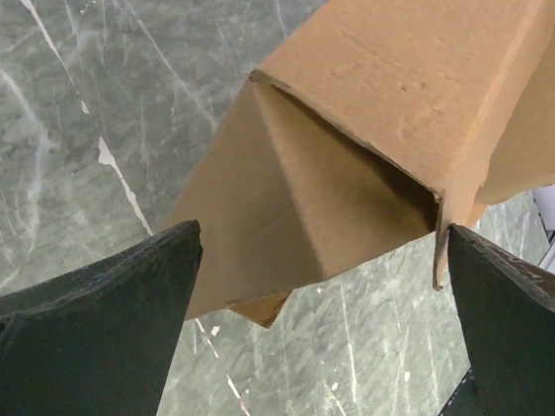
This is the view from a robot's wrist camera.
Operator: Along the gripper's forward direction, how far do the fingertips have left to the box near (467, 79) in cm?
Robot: approx. 4.0 cm
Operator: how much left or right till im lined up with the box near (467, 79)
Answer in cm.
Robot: right by 5.0 cm
